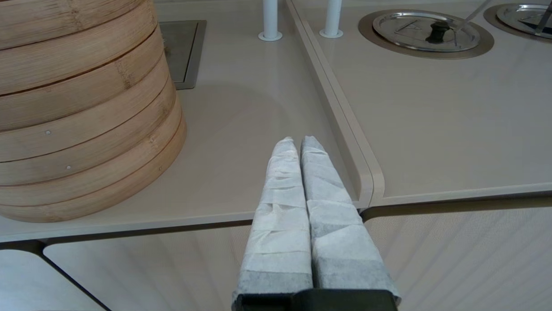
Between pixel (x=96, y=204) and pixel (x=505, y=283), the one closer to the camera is pixel (x=96, y=204).
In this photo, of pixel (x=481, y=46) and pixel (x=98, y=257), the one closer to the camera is pixel (x=98, y=257).
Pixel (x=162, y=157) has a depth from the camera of 0.327 m.
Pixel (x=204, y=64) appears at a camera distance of 0.492 m.
